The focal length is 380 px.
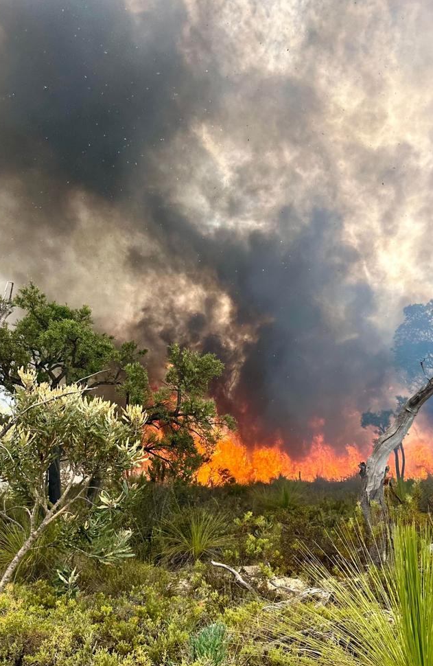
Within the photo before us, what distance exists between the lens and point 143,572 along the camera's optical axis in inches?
254

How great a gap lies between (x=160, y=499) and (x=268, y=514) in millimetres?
3167

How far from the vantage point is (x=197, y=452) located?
1264 centimetres

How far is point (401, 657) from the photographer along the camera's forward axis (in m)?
2.18

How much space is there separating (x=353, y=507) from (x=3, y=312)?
1133 cm

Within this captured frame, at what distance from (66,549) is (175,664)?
2.82 meters

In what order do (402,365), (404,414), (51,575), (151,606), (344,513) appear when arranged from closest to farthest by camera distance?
(151,606), (51,575), (404,414), (344,513), (402,365)

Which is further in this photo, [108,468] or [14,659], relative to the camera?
[108,468]

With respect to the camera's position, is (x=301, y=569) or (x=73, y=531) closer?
(x=73, y=531)

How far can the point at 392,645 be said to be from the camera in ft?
7.40

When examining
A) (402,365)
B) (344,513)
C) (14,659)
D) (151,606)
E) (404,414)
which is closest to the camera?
(14,659)

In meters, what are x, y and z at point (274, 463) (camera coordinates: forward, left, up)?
(34.60, -5.25, -11.94)

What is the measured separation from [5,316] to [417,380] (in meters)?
31.6

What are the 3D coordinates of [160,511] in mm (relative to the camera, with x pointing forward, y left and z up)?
(9979, 1465, -4704)

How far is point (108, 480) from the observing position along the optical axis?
6174mm

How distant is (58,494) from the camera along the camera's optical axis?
12.9m

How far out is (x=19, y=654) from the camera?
393 centimetres

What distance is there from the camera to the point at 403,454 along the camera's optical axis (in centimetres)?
2651

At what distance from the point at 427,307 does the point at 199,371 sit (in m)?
23.8

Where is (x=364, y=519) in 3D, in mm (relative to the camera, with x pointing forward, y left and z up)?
(8678, -3375, -4280)

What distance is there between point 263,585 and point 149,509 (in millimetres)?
4890

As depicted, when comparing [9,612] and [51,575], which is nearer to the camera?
[9,612]

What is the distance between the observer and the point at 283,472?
18.4 m
